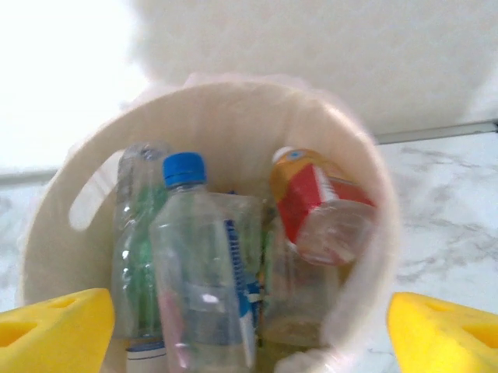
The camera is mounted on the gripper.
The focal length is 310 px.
Determine the left-right offset of the bottle at (208, 333) from the fingertips.
A. right 2.6 cm
B. left 2.6 cm
Answer: B
Along the gripper's pointing direction, how far is the fingertip plane from the bottle at (208, 333)?
A. 2.4 cm
B. 6.1 cm
C. 3.9 cm
D. 1.5 cm
Answer: B
Depth of the blue cap from the viewer?
A. 82.0 cm
B. 21.5 cm
C. 42.0 cm
Answer: B
